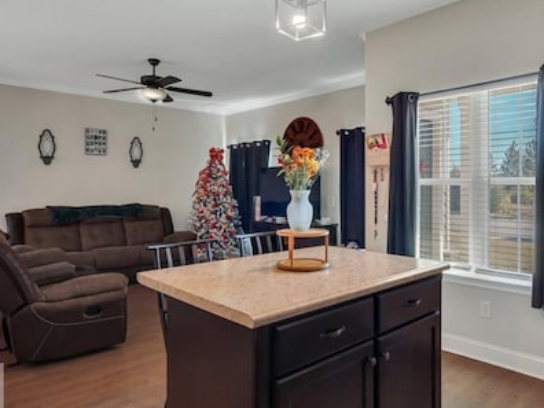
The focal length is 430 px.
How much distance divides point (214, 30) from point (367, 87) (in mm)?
1514

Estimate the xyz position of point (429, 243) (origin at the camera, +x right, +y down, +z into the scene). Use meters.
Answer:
(1.32, 0.33, 3.50)

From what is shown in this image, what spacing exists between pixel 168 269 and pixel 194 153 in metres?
5.96

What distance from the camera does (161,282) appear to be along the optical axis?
1.83 m

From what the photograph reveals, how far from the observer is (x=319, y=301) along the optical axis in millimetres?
1559

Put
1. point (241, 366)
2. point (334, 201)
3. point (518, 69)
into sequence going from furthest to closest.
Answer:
point (334, 201)
point (518, 69)
point (241, 366)

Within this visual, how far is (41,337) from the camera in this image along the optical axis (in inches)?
136

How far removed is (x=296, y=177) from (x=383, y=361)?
0.92 meters

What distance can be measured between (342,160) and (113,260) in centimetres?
337

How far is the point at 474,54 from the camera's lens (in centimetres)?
308

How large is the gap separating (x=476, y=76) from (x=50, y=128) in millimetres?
5800

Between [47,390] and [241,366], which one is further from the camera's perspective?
[47,390]

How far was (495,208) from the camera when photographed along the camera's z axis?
308cm

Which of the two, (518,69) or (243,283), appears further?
(518,69)

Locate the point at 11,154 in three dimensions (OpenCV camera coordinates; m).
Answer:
(-3.45, -0.67, 6.21)

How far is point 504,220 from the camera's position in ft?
9.91

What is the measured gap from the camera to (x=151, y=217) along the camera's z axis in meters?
7.09

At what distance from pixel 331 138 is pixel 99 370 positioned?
4007 millimetres

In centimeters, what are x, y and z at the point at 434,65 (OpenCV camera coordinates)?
(132, -112, 334)

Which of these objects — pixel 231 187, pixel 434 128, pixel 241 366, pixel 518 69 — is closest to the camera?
pixel 241 366

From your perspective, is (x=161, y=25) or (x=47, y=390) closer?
(x=47, y=390)

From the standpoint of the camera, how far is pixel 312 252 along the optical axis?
2.58 meters

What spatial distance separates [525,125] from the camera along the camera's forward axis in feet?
9.39
